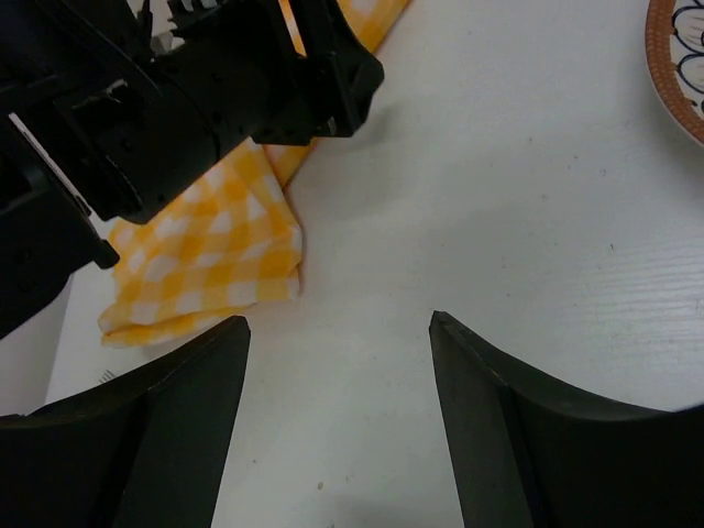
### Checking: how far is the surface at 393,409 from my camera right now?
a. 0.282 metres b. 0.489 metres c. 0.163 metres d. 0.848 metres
a. 0.282 metres

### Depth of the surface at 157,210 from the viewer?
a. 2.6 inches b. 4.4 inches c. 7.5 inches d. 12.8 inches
c. 7.5 inches

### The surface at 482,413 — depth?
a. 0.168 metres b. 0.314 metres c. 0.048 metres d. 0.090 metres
d. 0.090 metres

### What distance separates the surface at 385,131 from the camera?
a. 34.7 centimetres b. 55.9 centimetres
a. 34.7 centimetres

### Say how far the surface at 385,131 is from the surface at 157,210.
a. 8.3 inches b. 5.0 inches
a. 8.3 inches

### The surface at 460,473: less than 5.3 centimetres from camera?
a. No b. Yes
a. No

